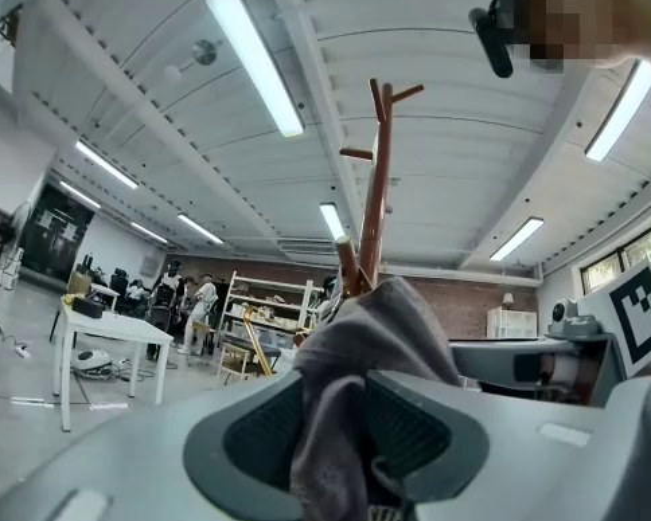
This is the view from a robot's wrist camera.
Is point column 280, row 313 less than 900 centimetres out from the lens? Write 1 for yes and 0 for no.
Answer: 1
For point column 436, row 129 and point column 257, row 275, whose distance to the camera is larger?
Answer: point column 257, row 275
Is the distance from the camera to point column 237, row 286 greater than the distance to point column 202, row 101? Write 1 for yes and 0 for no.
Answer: 1
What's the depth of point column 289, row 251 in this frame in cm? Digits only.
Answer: 448
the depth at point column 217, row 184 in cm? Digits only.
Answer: 282
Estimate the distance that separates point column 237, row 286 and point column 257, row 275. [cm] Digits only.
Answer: 55
